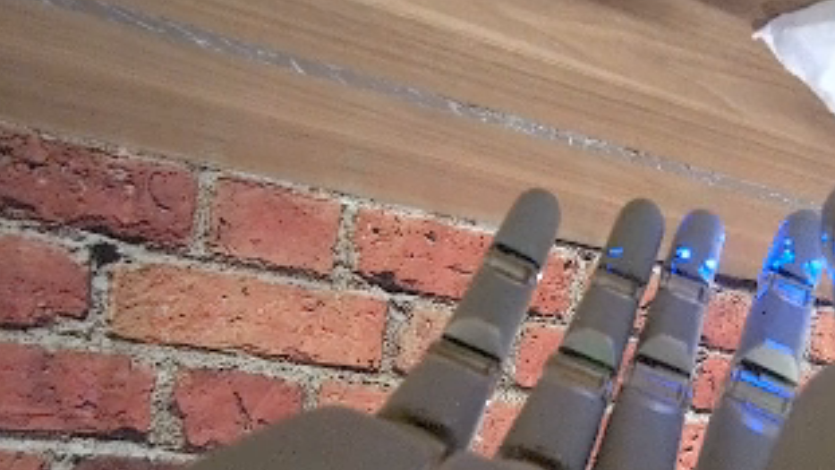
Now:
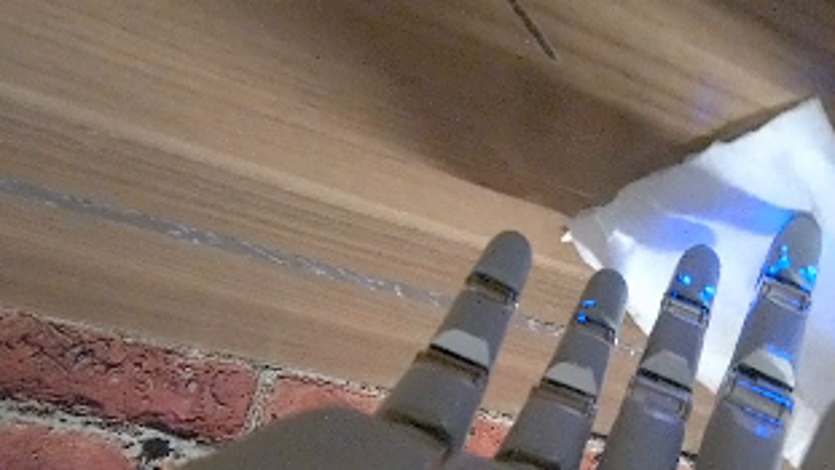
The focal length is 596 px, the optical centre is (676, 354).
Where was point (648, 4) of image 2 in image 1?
out of view
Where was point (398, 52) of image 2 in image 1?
out of view
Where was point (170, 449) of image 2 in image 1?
[119, 254]
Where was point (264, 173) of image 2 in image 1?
out of view
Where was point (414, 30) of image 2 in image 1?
out of view
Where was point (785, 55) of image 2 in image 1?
out of view
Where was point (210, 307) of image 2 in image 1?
[111, 93]
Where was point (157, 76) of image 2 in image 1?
out of view
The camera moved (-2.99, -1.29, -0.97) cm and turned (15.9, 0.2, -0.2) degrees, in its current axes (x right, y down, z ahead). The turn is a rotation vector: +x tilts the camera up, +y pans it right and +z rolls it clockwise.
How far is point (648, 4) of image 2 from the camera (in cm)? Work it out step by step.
Match in image 1: out of view, so can't triangulate
Depth by eye ≈ 12.2 cm
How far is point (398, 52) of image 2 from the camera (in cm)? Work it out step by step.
Match in image 1: out of view, so can't triangulate
Depth by eye ≈ 14.4 cm
